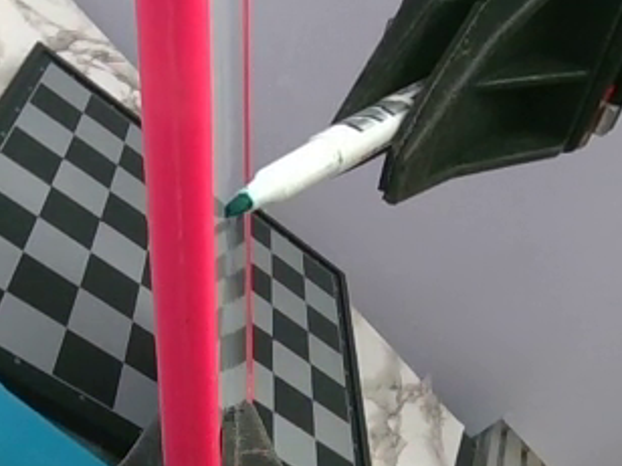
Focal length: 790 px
Prompt: Tell which is farther away: the point at [39, 69] or the point at [360, 358].
Response: the point at [360, 358]

Prompt: Camera-to-point at [572, 251] range? Write numbers in words.
Response: seventy-one centimetres

Prompt: What's the difference between how far the point at [604, 233] is and how far the point at [41, 382] is from the camera? Write numbers in words.
Response: thirty-five centimetres

Prompt: Could you tell me how far apart the point at [604, 233] and the point at [350, 432] really are? Write numbers in words.
Response: thirty-one centimetres

Prompt: Guess how far the point at [350, 432] is from the lens. Write numbers in words.
Response: fifty-three centimetres

Prompt: Would you say the point at [267, 323] sits under 100 centimetres away from the camera?
Response: yes

